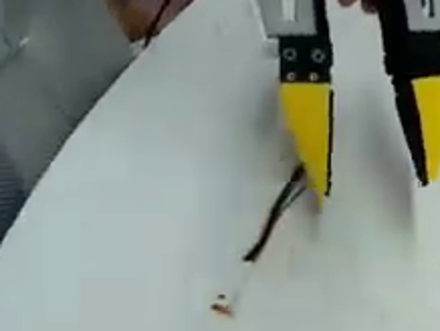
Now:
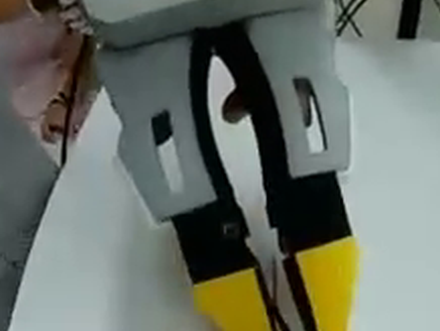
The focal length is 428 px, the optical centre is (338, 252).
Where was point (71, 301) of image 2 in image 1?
[108, 155]
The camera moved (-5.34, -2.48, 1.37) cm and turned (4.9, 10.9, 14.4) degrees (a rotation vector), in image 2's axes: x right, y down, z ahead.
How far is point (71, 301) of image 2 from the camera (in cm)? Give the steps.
Same point in image 1: (108, 155)
Lens distortion: too large to triangulate
Depth by eye ≈ 18.9 cm
